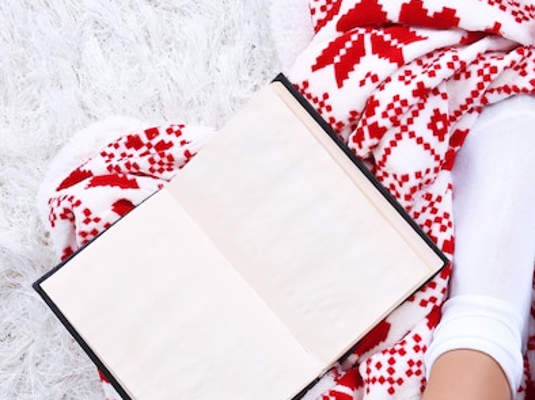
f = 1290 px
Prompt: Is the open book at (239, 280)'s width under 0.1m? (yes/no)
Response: no

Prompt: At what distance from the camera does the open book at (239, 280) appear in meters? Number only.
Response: 1.042

